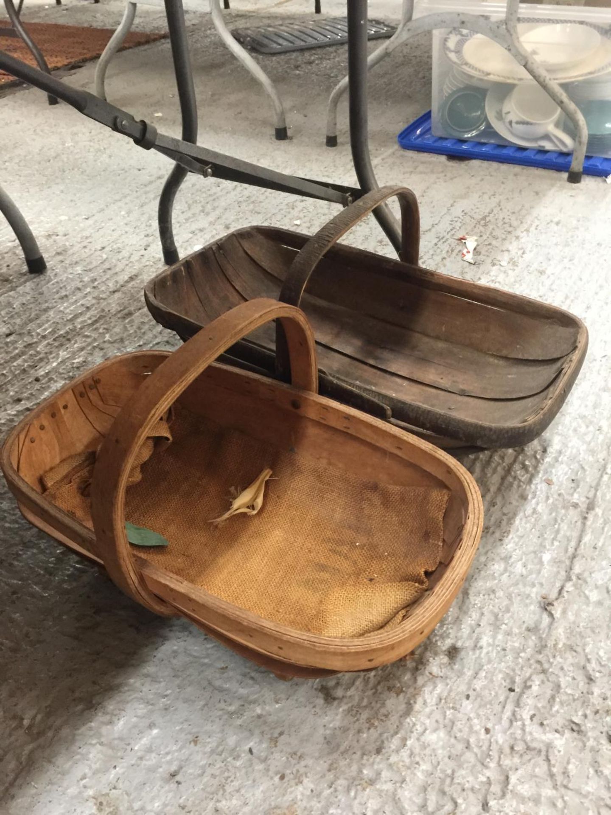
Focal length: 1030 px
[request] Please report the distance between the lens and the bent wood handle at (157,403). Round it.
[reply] 75 centimetres
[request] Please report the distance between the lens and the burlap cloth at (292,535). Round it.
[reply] 93 centimetres
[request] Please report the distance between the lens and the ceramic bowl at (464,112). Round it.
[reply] 167 centimetres
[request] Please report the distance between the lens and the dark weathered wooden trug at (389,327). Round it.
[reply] 114 centimetres
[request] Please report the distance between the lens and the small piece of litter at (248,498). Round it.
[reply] 95 centimetres
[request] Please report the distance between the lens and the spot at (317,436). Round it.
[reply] 96 centimetres
